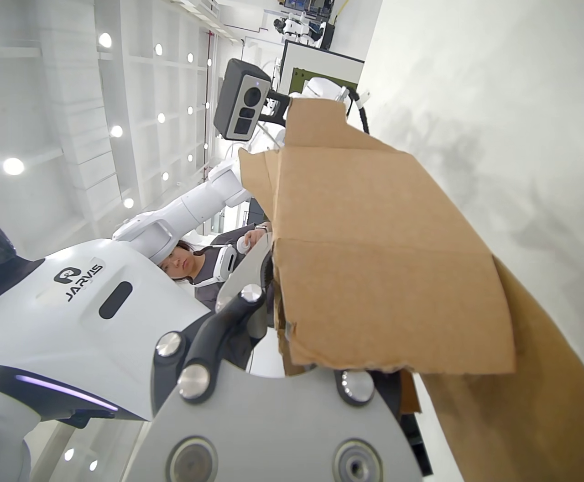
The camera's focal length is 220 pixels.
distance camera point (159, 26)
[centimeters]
425 centimeters.
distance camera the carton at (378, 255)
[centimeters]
8 centimeters.
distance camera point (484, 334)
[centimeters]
6 centimeters.
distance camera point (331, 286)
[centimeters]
7 centimeters.
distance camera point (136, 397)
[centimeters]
31 centimeters.
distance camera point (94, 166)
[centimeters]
403 centimeters.
